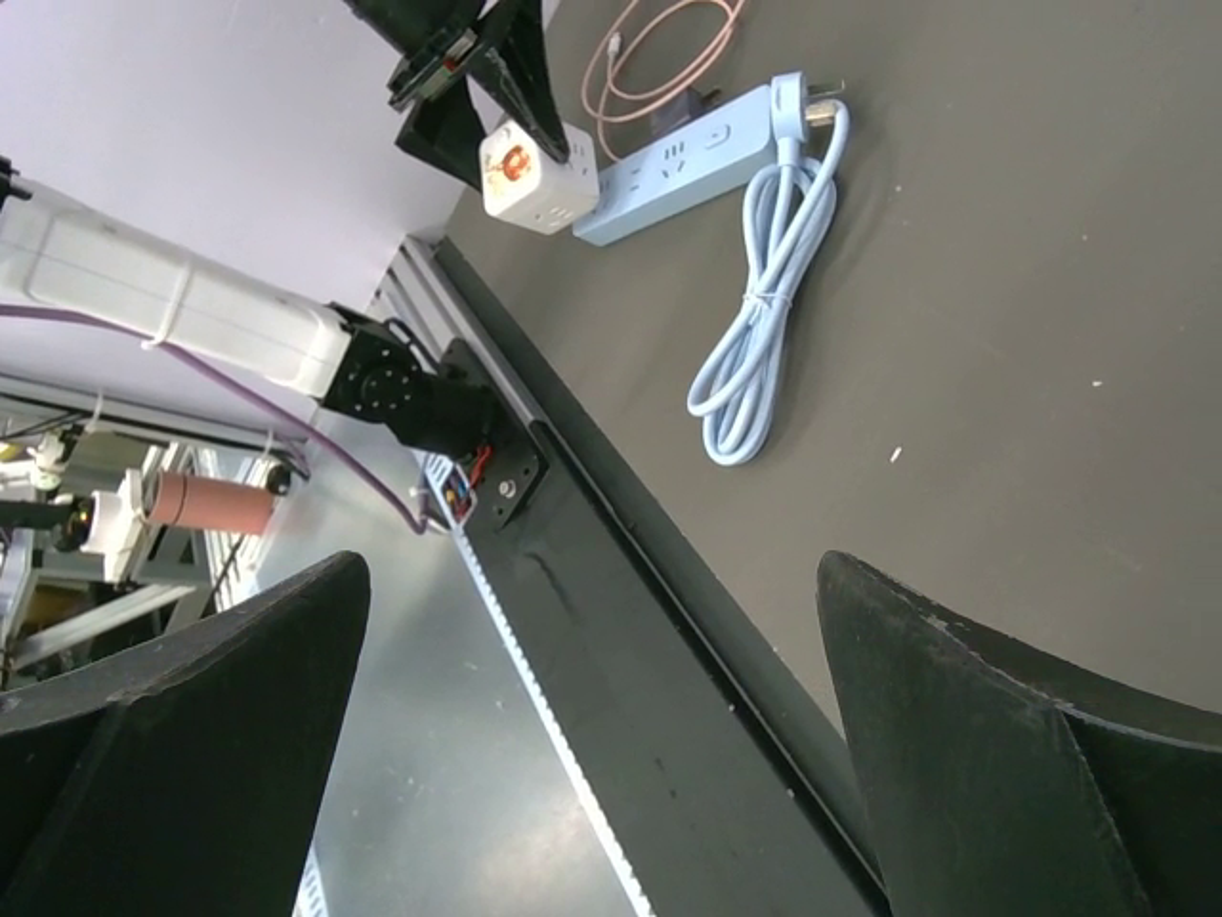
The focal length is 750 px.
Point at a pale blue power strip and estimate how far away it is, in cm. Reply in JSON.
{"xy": [715, 153], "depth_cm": 45.6}
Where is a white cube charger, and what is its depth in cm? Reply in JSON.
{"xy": [531, 191], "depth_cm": 47.4}
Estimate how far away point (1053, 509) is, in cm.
31.0
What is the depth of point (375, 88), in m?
0.718
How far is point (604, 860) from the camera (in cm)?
44.4
